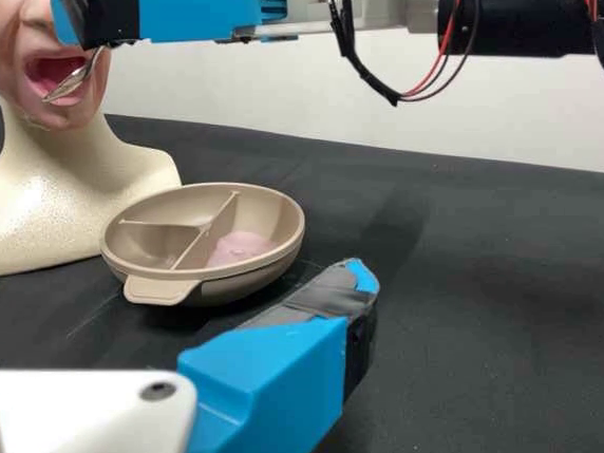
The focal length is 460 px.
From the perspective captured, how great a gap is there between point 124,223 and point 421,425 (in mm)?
288

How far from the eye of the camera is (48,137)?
0.437 metres

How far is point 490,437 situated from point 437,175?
0.353 metres

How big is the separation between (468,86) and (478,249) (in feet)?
1.026

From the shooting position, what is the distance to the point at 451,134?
672mm

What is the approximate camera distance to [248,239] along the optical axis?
1.420 feet

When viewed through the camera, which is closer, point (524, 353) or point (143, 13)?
point (143, 13)

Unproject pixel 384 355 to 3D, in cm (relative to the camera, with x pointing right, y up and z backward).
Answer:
(5.9, -9.2, -33.0)

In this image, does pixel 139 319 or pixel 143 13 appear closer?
pixel 143 13

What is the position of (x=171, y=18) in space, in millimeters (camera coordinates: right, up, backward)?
(-77, 124, -274)

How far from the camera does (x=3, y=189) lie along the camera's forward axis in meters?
0.433

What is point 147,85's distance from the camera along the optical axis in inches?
34.78

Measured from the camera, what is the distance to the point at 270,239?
0.431 meters

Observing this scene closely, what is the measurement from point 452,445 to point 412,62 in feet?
1.757

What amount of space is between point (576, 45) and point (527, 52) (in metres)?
0.022

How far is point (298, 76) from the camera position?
2.423 feet

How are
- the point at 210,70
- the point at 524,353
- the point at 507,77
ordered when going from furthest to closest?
the point at 210,70, the point at 507,77, the point at 524,353

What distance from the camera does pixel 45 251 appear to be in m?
0.435

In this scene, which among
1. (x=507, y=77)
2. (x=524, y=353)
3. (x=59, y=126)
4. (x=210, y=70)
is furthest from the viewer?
(x=210, y=70)

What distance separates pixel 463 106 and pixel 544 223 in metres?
0.252

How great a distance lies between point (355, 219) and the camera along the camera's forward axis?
489 millimetres

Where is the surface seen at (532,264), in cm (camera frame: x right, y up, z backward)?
(20.3, -3.3, -41.3)
